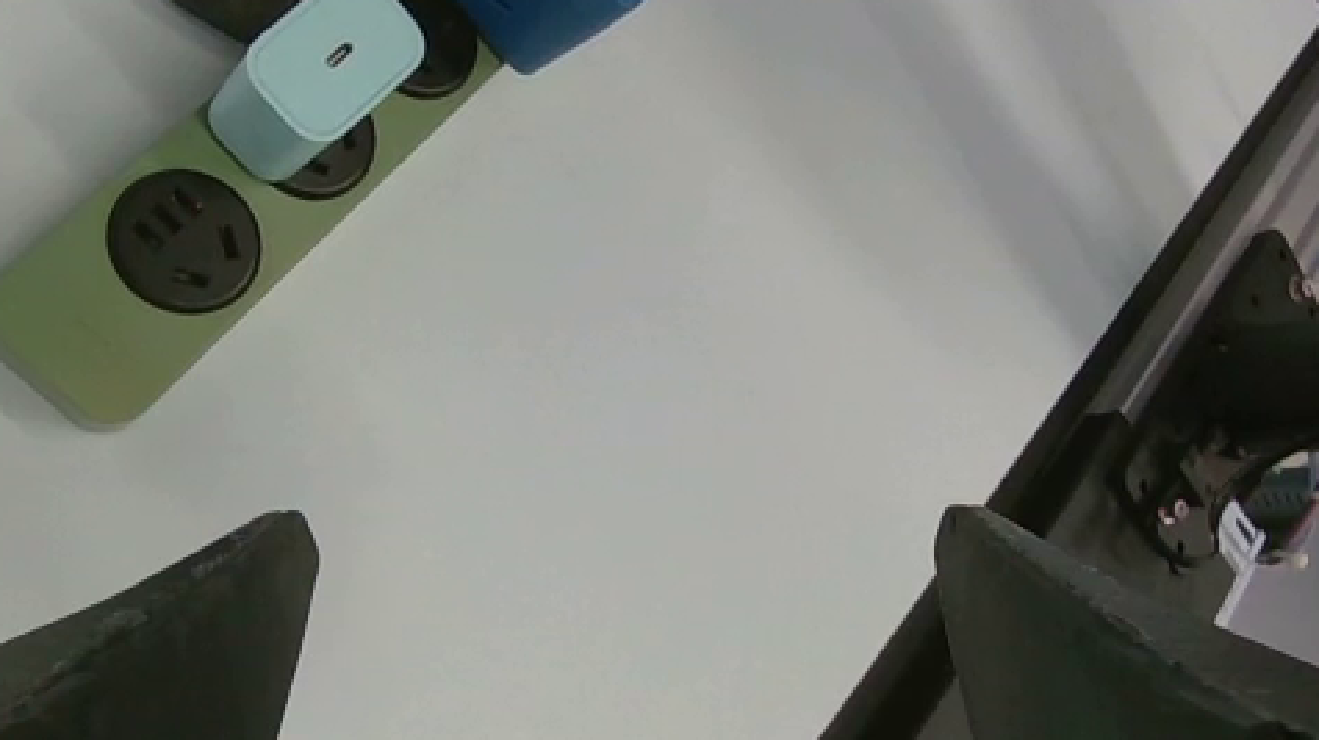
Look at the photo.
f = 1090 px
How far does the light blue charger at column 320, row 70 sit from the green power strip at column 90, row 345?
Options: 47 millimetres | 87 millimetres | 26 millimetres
87 millimetres
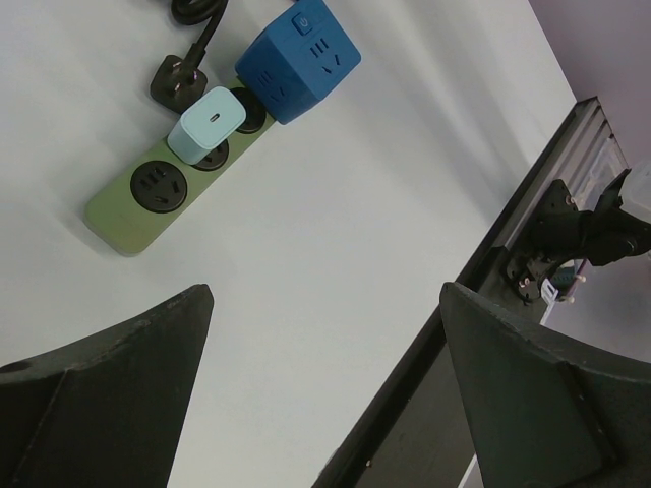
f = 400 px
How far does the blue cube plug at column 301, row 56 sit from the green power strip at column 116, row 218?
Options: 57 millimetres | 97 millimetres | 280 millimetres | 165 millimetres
165 millimetres
